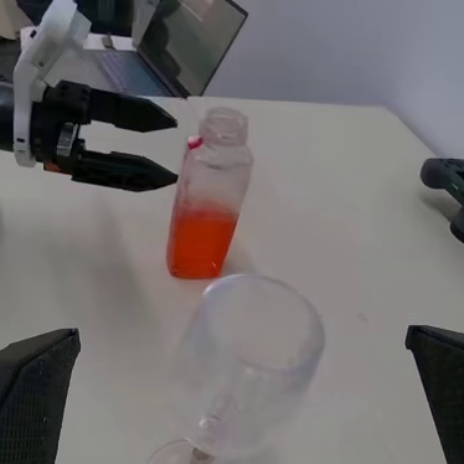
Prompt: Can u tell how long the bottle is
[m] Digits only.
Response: 0.161

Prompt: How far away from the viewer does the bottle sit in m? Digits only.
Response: 0.378

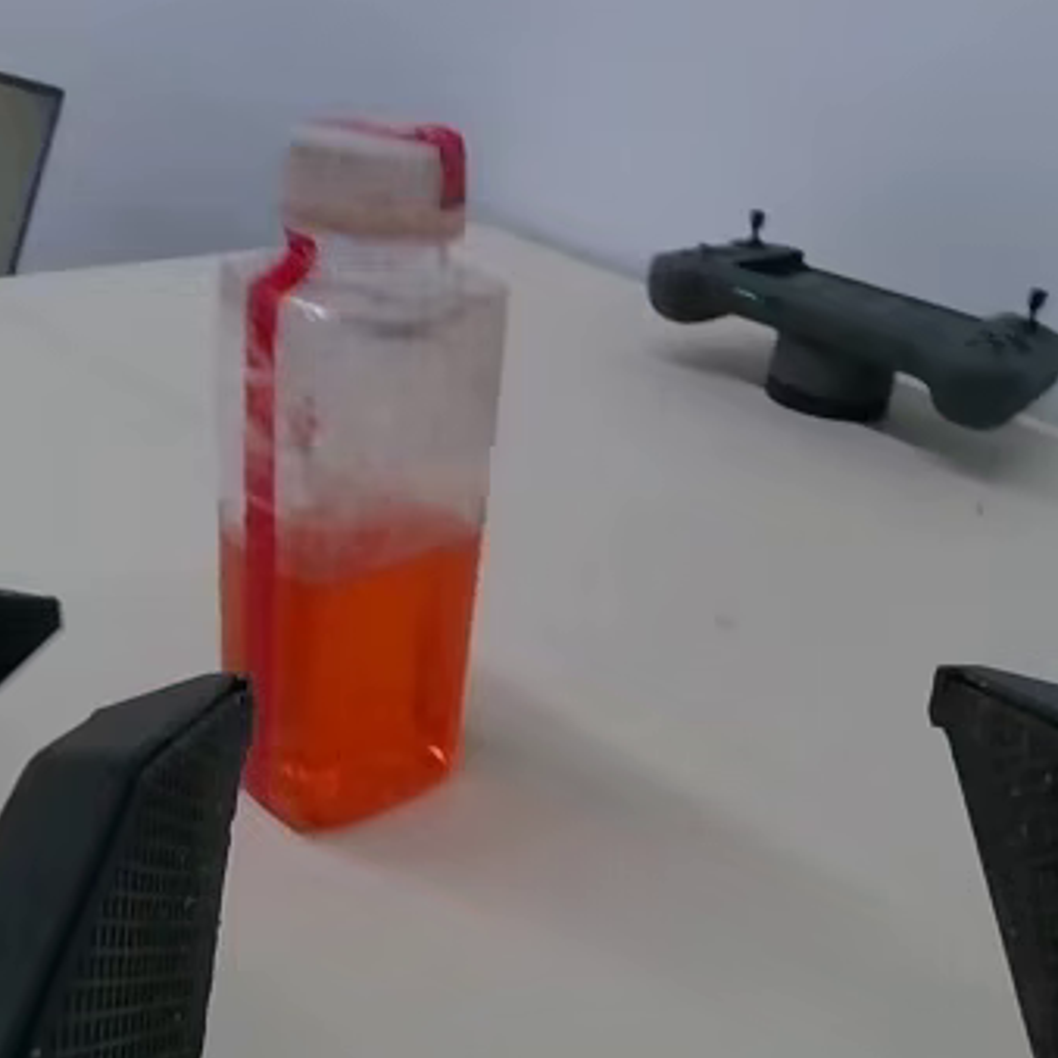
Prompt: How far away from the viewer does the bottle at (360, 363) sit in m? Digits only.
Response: 0.263

